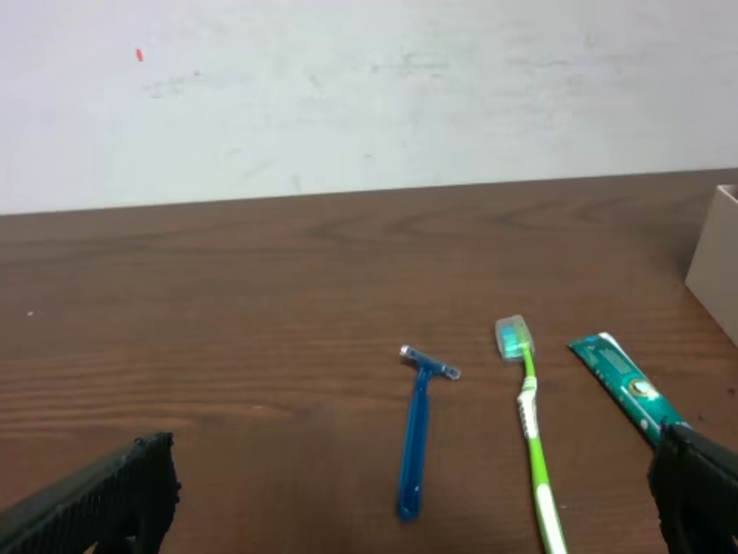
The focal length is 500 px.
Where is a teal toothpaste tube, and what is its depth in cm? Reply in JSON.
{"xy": [648, 408], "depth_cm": 29.7}
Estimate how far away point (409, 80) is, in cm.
54.5
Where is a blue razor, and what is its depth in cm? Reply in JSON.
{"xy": [432, 368], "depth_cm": 34.9}
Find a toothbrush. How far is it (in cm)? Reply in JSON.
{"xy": [514, 339], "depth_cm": 35.9}
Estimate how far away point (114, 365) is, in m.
0.365
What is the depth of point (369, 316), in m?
0.407
